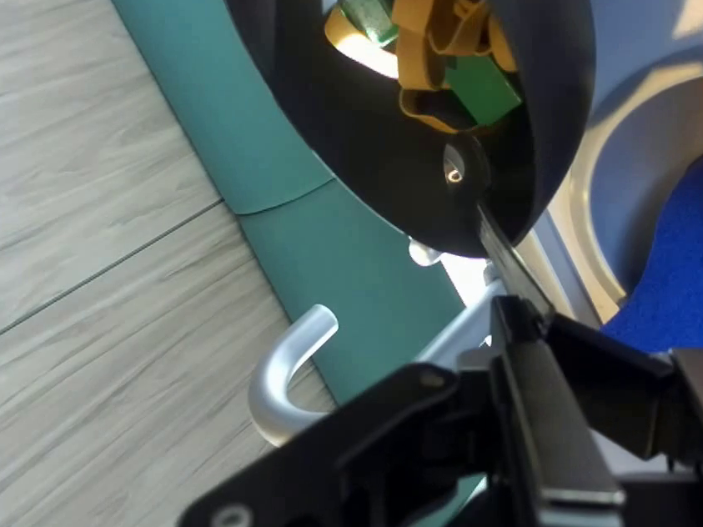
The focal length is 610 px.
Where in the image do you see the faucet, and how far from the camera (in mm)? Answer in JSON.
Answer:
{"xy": [278, 383], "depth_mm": 320}

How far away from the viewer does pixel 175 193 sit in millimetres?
1478

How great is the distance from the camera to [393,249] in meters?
1.302

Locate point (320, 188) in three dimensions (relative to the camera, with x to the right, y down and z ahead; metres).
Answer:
(-0.065, -0.163, 1.347)

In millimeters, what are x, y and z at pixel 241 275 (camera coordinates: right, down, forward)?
(-274, 30, 1594)

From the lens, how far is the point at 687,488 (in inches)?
3.39

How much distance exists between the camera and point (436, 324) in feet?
4.364

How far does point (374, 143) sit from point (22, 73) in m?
1.232

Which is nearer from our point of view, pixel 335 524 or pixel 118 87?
pixel 335 524

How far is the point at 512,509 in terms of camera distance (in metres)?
0.084

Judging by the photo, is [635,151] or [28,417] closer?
[635,151]

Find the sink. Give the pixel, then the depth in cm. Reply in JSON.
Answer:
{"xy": [635, 167], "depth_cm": 28.1}

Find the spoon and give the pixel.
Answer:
(515,263)

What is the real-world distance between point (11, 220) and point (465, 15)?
1.265 metres

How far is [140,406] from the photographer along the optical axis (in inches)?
57.26

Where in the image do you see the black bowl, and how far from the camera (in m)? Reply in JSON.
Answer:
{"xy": [359, 150], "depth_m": 0.279}

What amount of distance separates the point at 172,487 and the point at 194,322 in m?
0.389

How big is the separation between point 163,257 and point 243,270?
8.05 inches

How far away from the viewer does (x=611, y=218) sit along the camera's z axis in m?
0.295

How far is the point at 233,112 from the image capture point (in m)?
1.373

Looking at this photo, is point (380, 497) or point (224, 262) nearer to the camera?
point (380, 497)
